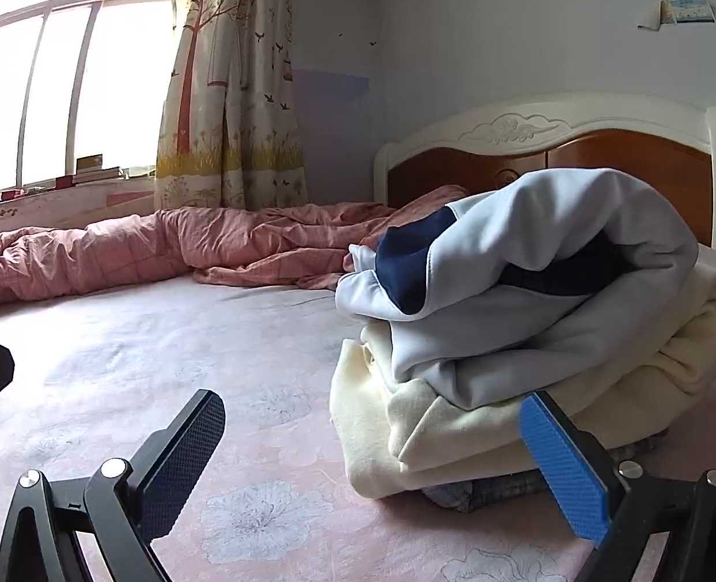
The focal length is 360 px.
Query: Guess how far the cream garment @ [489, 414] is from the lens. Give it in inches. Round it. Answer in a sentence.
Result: The estimated depth of the cream garment @ [489, 414] from the camera is 6 inches.
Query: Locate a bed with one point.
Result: [200, 362]
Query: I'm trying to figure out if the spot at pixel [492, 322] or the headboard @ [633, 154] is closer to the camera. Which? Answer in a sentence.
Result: In this photo, of the spot at pixel [492, 322] and the headboard @ [633, 154], the one closer to the camera is the spot at pixel [492, 322].
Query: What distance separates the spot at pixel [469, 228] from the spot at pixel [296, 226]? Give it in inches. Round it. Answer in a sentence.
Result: The distance of the spot at pixel [469, 228] from the spot at pixel [296, 226] is about 31 inches.
